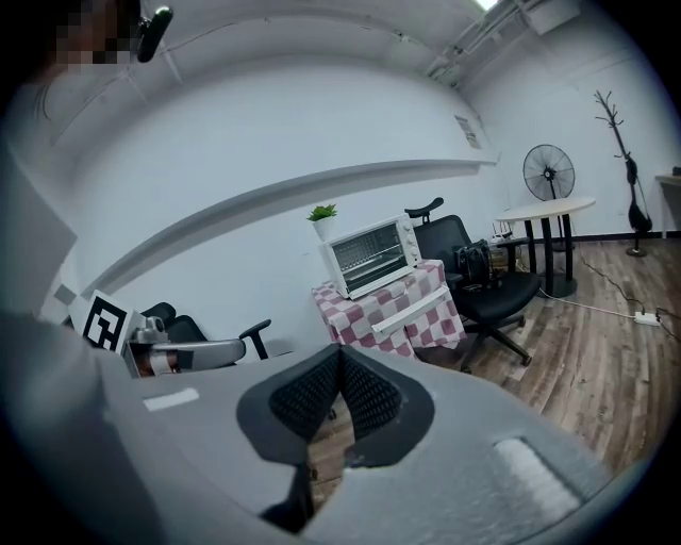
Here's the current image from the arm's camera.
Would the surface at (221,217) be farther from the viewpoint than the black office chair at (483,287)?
Yep.
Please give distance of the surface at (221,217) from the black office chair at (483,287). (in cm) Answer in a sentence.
The distance is about 176.7 cm.
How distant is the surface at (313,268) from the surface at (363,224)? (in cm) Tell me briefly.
Straight line: 52.5 cm.
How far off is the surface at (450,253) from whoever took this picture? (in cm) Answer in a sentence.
I'd estimate 108.1 cm.
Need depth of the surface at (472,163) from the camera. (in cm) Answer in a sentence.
It's roughly 155.1 cm from the lens.
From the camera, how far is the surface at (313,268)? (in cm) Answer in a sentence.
It's about 114.1 cm away.
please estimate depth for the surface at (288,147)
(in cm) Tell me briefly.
Close to 91.6 cm.
